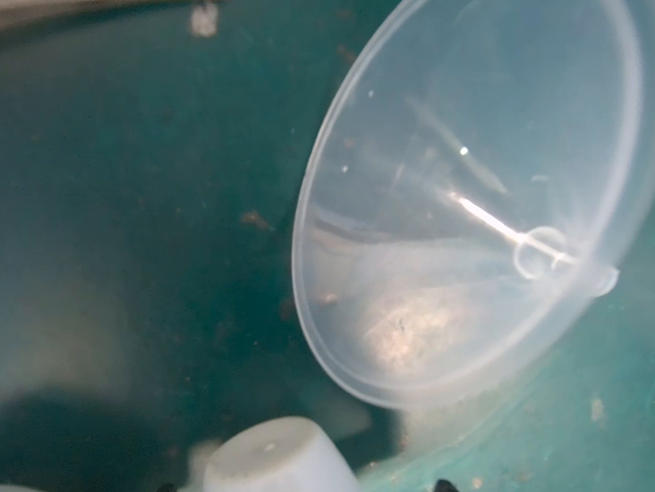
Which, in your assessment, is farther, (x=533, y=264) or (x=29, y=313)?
(x=533, y=264)

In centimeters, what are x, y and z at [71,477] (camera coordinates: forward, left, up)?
(8.7, 7.0, -5.9)

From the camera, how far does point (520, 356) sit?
4.08 inches

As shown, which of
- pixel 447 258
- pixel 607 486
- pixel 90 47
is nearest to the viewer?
pixel 90 47

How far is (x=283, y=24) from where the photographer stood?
79 millimetres

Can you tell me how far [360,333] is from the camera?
0.094 metres

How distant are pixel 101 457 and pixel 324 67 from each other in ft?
0.352

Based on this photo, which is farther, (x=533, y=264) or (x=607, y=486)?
(x=607, y=486)

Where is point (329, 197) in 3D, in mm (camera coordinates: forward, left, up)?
(86, 0, 10)

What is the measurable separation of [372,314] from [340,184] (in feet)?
0.105

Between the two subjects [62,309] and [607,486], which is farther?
[607,486]

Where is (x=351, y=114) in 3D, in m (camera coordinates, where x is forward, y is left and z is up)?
(0.084, -0.005, 0.027)

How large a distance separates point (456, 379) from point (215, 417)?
69mm

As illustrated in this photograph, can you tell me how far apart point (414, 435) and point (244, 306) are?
6.2 cm

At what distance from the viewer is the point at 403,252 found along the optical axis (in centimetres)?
9.2

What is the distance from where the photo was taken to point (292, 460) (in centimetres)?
7.7

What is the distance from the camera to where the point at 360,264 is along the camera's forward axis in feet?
0.297

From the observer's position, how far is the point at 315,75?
8.2 centimetres

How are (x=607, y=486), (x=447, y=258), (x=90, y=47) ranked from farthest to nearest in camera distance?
(x=607, y=486), (x=447, y=258), (x=90, y=47)

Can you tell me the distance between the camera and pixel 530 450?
4.36 inches

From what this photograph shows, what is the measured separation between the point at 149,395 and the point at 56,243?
41 mm

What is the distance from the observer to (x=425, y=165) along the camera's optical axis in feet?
0.293

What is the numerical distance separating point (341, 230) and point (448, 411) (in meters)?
0.060
